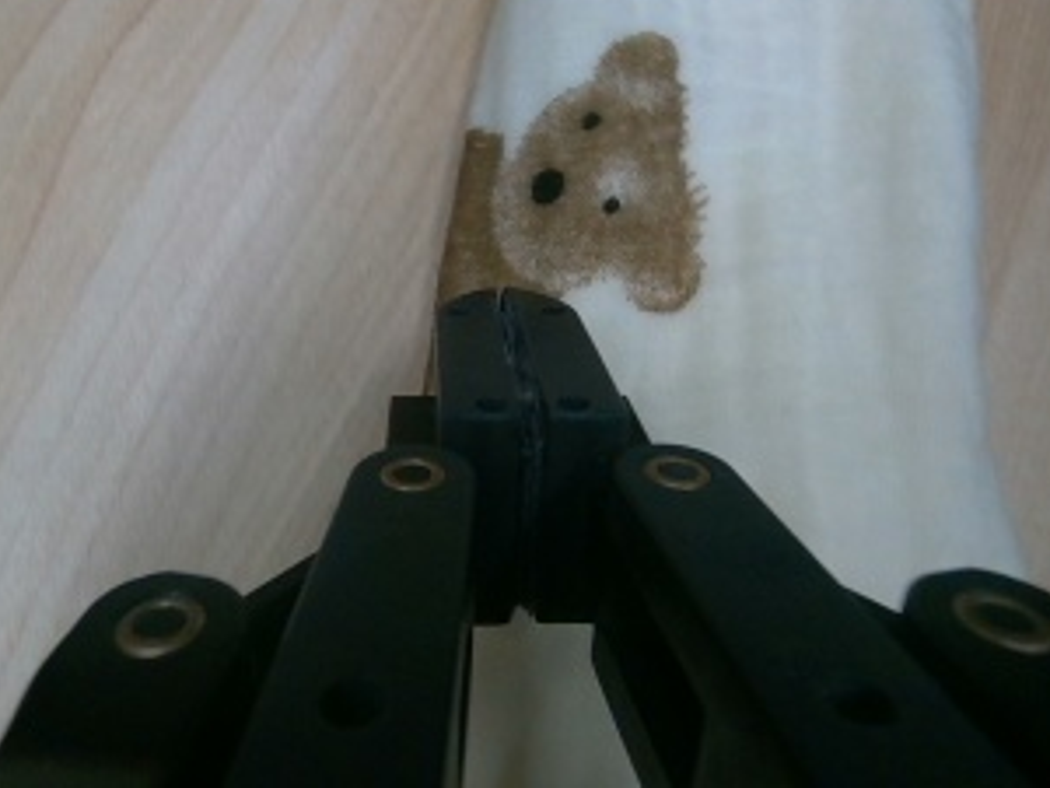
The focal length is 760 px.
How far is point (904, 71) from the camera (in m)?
0.127
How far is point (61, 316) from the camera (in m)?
0.116
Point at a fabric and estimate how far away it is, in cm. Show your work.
Position in the image: (719, 166)
Opposite edges: (442, 276), (974, 276)
Size in pixels = 974 − 442 = 532 px
True size ≈ 8.4 cm
Depth = focal length × true size ÷ size in pixels = 760 × 8.4 ÷ 532 = 12.0 cm
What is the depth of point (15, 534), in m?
0.109
